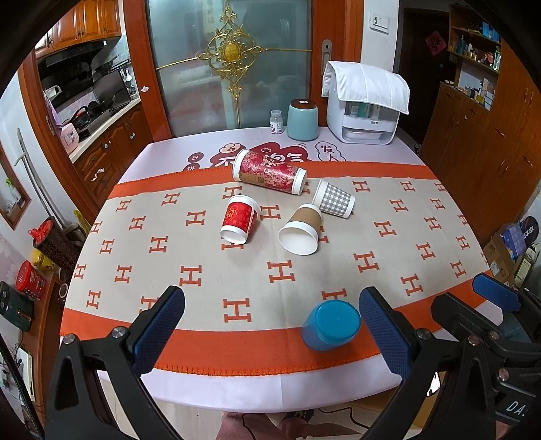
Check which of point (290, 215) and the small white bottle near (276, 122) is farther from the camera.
The small white bottle near (276, 122)
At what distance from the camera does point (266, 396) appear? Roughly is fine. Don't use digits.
Twenty-five centimetres
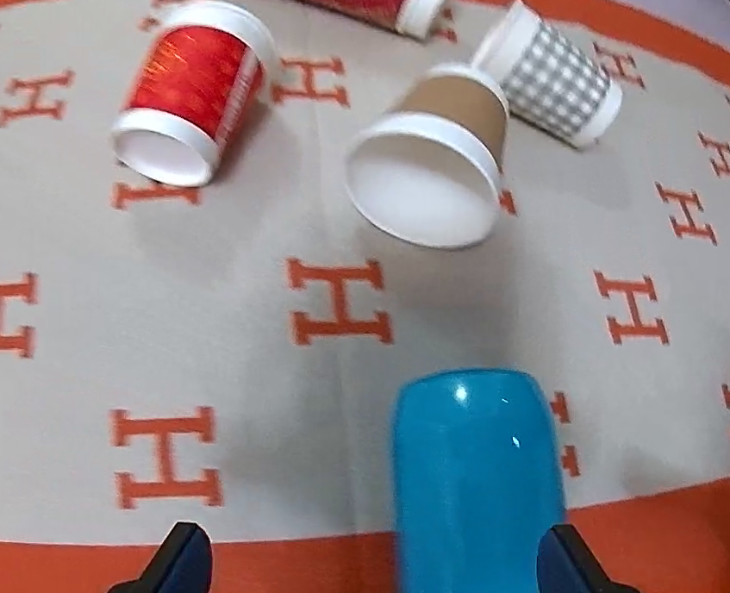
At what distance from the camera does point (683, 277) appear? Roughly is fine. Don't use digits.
Thirty-two centimetres
